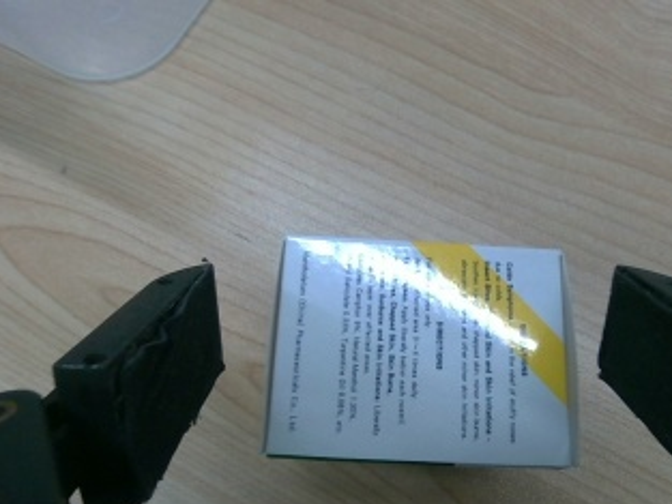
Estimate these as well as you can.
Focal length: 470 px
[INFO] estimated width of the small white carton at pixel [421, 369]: 2.3 inches
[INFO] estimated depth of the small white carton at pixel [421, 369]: 3.6 inches
